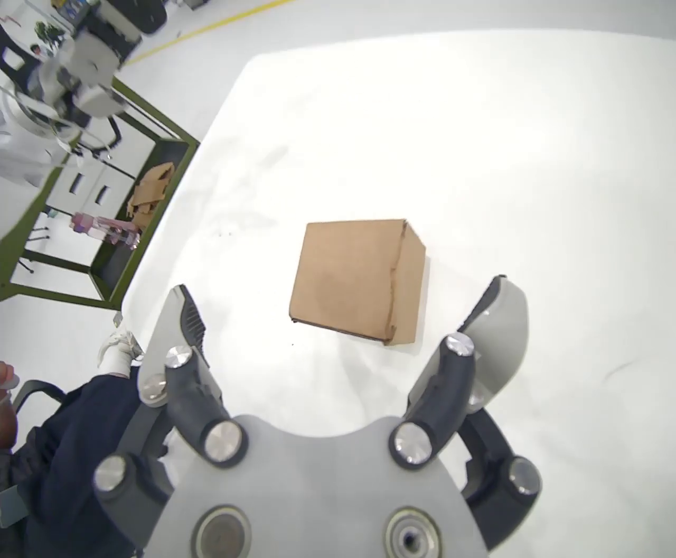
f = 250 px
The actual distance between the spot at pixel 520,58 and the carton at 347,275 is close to 287 mm.
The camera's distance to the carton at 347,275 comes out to 183 mm.
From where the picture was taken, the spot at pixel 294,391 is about 270 mm away.
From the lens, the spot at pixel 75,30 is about 195 mm away.
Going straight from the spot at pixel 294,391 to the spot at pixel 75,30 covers 403 mm.
